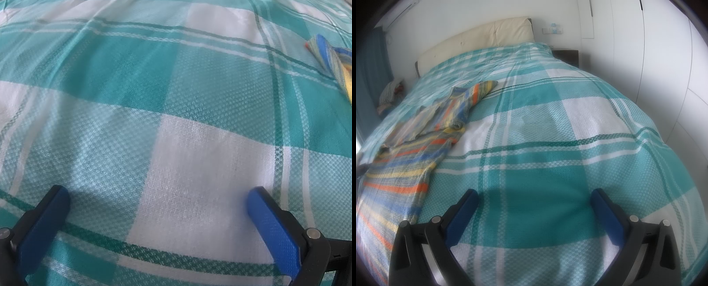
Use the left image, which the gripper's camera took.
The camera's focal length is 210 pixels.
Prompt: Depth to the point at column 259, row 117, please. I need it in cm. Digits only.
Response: 12.0

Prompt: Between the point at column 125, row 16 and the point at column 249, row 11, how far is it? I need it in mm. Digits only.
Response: 149

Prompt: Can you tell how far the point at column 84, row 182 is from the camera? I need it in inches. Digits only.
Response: 3.5

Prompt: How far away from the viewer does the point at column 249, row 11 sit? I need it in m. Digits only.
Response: 0.209

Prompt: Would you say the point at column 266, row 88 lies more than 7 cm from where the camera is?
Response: yes

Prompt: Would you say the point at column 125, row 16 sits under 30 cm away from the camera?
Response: yes

